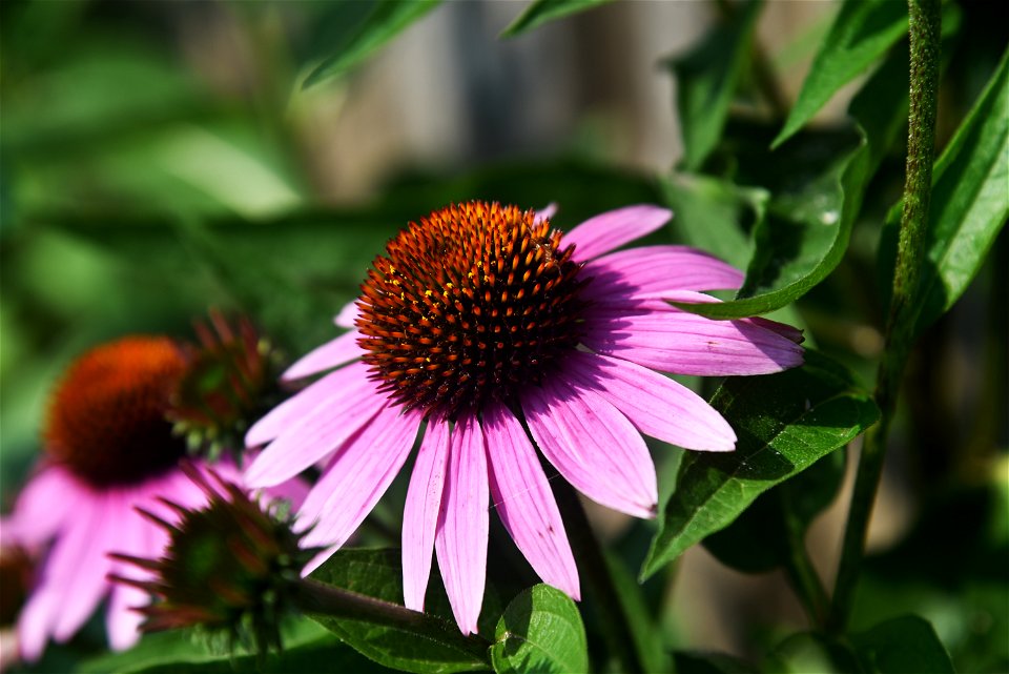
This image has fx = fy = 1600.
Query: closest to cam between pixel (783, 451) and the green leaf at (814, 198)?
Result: Pixel (783, 451)
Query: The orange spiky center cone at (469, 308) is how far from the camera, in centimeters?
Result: Approx. 24.5 centimeters
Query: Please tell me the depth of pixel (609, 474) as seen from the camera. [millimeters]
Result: Approx. 219 millimeters
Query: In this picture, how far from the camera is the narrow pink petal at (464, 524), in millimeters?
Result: Approx. 222 millimeters
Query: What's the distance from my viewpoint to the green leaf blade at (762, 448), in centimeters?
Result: Approx. 21.9 centimeters
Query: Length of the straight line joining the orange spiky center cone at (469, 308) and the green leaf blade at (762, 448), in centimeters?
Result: Approx. 5.2 centimeters
